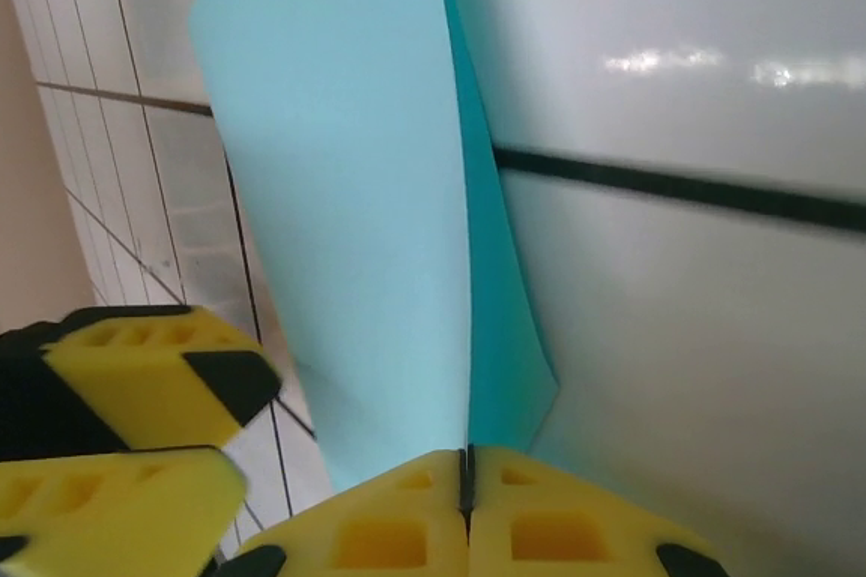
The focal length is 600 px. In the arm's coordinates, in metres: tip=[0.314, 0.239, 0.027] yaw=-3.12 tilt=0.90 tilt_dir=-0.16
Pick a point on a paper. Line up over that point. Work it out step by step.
Paper: pixel (351, 197)
Spot straight below the gripper: (526, 450)
Error right in the picture ≈ -0.053 m
Error up in the picture ≈ 0.035 m
Picture right, in the arm's axes = (cos(yaw), sin(yaw)) = (cos(-3.12), sin(-3.12)) = (-1.000, -0.022)
Picture up, in the arm's axes = (-sin(yaw), cos(yaw)) = (0.022, -1.000)
Move = error right × picture right + error up × picture up = -0.053 × (-1.000, -0.022) + 0.035 × (0.022, -1.000) = (0.054, -0.034) m
Goal = tip + move = (0.314, 0.239) + (0.054, -0.034) = (0.368, 0.205) m
Distance to move = √(0.054² + (-0.034)²) = 0.064 m
Already lined up (within 0.02 m)? 0.064 ≥ 0.02, so no
